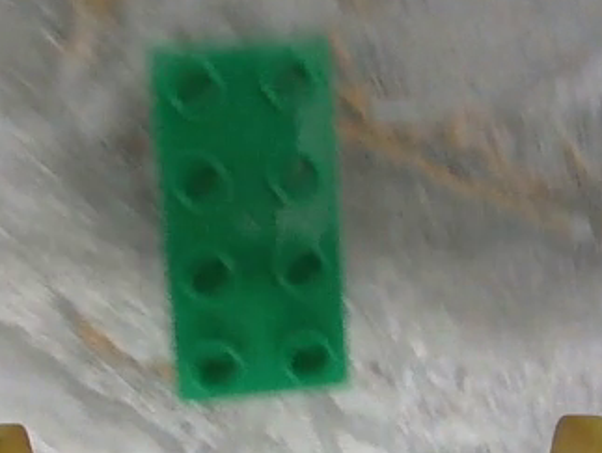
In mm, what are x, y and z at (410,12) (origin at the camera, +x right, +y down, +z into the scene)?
(22, -43, 145)

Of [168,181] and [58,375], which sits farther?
[58,375]

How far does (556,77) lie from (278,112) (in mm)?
64

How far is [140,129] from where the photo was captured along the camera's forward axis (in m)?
0.141

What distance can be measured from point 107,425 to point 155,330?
0.022 m

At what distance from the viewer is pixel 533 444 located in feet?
0.532

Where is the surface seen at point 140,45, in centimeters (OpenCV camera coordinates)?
(-3.1, -3.5, 13.9)

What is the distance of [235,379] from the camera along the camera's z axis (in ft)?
0.420

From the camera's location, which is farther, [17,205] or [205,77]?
[17,205]

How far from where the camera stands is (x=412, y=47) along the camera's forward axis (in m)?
0.146

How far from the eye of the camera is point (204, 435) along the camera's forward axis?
5.99 inches

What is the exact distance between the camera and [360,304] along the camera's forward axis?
152 mm

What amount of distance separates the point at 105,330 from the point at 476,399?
0.079 metres

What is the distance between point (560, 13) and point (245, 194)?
78mm

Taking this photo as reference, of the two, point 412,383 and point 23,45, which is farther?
point 412,383

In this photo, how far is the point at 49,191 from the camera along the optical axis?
0.141 m

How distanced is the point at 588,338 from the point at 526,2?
0.239ft

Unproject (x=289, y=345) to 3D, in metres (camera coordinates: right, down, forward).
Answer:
(-0.002, 0.021, 0.129)

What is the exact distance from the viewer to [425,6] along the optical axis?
0.145 metres

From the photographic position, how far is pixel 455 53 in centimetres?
14.7
